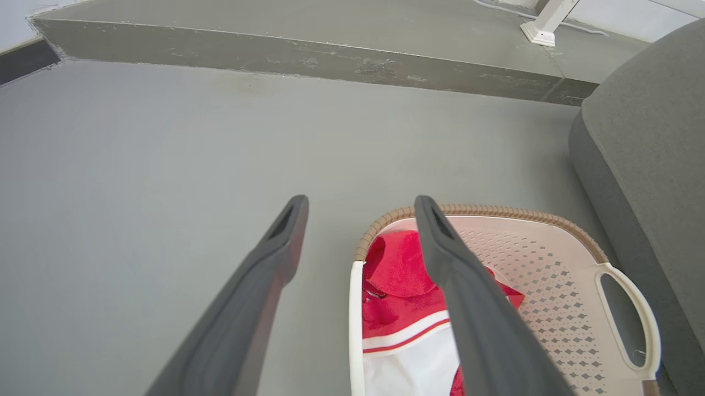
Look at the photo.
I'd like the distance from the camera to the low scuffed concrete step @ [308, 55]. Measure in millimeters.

477 mm

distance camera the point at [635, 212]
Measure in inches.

14.1 in

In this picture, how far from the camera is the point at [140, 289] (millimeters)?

307 mm

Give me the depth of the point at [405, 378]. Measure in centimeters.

22.8 cm

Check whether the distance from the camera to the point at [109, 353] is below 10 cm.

no

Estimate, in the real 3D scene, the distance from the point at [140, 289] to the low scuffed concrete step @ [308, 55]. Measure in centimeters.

43.2 cm

